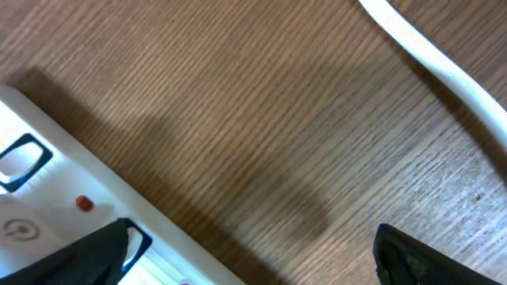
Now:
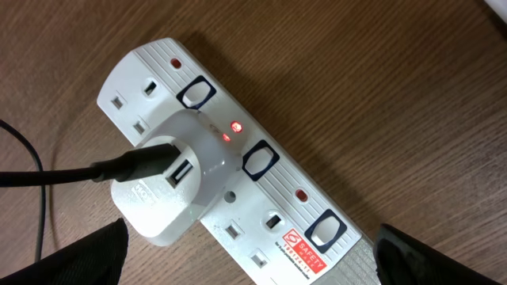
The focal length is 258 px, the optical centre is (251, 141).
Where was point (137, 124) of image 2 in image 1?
out of view
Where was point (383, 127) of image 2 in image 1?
[287, 180]
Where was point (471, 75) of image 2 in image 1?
[378, 108]
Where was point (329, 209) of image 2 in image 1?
out of view
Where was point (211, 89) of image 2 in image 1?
[45, 152]
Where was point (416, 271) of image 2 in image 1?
on the gripper
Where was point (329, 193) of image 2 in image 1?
[235, 271]
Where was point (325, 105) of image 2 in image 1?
[212, 158]
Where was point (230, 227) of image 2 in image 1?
out of view
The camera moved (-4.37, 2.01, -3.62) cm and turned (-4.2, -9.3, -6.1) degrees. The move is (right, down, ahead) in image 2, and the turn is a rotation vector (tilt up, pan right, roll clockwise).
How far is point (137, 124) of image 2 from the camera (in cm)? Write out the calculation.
Match in image 1: out of view, so can't triangulate
Depth by eye: about 16.0 cm
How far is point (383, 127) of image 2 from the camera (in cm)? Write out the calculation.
Match in image 1: (287, 180)
Lens distortion: small
Corrected for the turn = (287, 180) rotated by (4.2, 9.3, 6.1) degrees = (327, 168)
Parallax in x = 327 - 383 = -56 px
Pixels from centre = 327 - 251 = 76 px
Depth = (focal length * move right - pixels from centre * move ahead) / parallax = (258 * (-4.37) - 76 * (-3.62)) / (-56) = (-1127.46 - (-275.12)) / (-56) = -852.34 / (-56) = 15.2 cm
